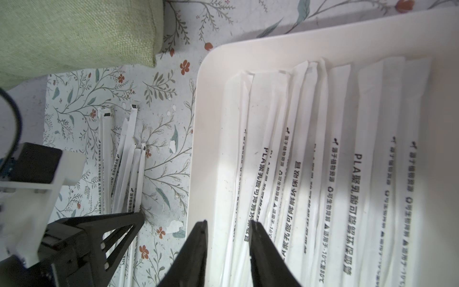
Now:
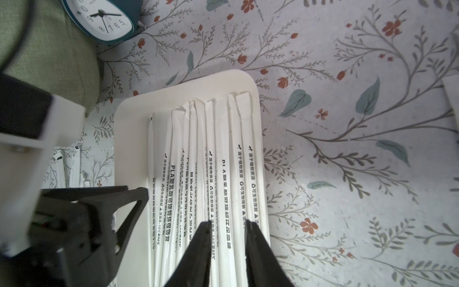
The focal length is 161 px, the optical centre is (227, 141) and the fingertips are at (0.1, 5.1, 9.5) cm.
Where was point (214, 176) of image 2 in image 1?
[338, 174]
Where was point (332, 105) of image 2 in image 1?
out of view
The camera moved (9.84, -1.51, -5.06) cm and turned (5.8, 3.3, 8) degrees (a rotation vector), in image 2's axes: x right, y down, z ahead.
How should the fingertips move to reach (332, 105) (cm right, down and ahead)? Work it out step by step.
Match in image 1: out of view, so can't triangulate
Estimated depth ~ 15.5 cm
Right of the camera ~ 10.2 cm
Down from the camera ~ -3.3 cm
Offset = (right, down, depth) - fingertips = (10.2, -3.3, 15.5) - (0.1, 5.1, 9.5) = (10.1, -8.4, 6.0) cm
Would closing now pinch that exact spot? no
